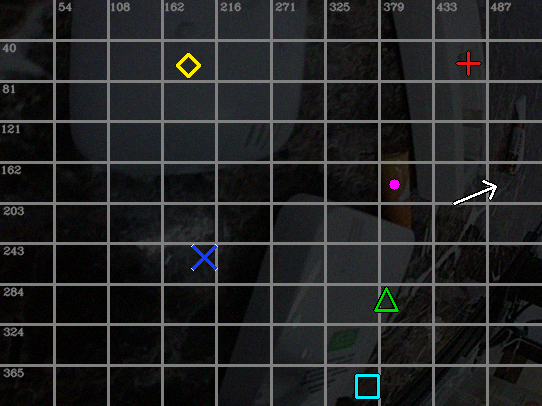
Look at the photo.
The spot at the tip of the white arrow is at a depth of 23.1 cm.
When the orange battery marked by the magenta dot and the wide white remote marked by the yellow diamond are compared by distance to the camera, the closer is the wide white remote.
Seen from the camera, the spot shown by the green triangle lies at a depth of 11.0 cm.
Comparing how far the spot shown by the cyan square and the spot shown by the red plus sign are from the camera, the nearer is the spot shown by the red plus sign.
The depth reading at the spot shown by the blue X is 8.3 cm.
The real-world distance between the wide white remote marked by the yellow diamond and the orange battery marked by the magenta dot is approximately 8.7 cm.
